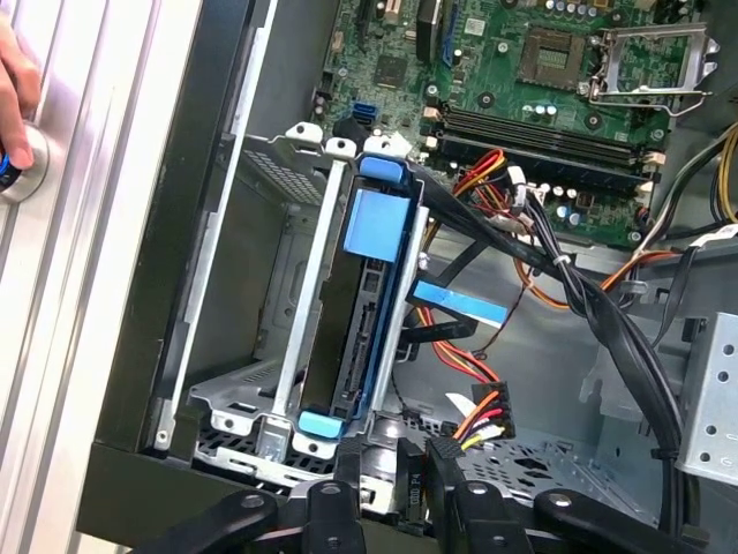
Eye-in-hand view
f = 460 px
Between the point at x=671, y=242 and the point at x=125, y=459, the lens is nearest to the point at x=125, y=459.
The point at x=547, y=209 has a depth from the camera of 313 mm.
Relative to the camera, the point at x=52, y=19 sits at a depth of 375 mm.
